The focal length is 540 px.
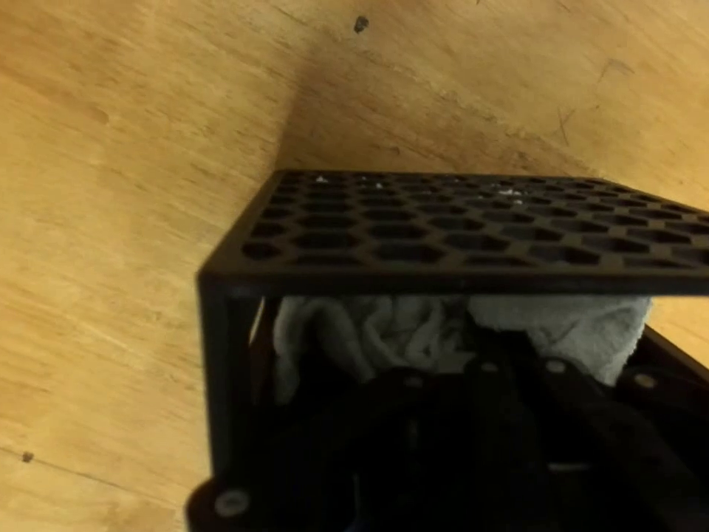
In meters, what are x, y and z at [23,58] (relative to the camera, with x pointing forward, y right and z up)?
(0.201, -0.116, 0.073)

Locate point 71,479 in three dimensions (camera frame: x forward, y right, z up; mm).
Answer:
(254, -127, -96)

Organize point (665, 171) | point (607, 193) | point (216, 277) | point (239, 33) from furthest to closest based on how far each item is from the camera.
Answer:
point (665, 171) > point (239, 33) > point (607, 193) > point (216, 277)

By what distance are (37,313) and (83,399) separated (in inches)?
1.64

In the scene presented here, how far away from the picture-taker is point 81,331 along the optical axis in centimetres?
23.2

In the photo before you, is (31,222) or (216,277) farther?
(31,222)

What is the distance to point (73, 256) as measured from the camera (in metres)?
0.22

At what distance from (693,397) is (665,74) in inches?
6.08

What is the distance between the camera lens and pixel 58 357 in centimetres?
23.6

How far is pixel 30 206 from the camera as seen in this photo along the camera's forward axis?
0.22 m

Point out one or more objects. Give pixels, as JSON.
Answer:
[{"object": "white towel", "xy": [583, 324]}]

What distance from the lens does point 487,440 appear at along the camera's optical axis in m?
0.09

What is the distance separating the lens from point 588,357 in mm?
138

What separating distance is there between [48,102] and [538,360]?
0.19 m

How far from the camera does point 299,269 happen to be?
0.09 m

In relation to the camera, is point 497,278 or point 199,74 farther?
point 199,74

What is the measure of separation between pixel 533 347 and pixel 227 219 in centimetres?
13.3

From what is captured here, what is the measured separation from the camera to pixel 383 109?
210 millimetres
